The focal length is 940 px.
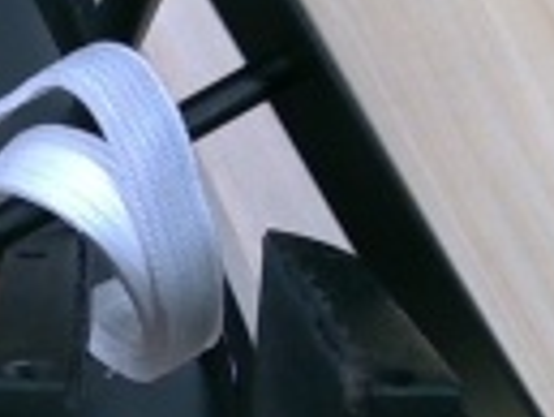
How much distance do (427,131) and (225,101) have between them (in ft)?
0.716

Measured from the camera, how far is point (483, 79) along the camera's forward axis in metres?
0.332

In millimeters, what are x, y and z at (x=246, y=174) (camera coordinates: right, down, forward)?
(-11, -11, 304)

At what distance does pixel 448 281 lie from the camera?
9.7cm

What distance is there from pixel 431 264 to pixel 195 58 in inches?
8.66

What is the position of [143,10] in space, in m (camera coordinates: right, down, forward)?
(-0.027, -0.039, 0.186)

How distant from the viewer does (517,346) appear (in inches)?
12.72

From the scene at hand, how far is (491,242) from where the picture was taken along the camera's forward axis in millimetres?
325

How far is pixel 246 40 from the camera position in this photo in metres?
0.118

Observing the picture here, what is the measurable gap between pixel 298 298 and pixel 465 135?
0.247 m

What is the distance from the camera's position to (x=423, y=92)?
326 millimetres

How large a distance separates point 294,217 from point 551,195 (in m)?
0.088

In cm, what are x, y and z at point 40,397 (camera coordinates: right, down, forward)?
(-1.8, 1.5, 7.1)

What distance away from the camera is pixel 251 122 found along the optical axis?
30.7 centimetres

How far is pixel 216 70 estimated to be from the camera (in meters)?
0.306

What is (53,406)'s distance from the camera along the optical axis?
71 millimetres

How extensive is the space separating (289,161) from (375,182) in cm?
20.0
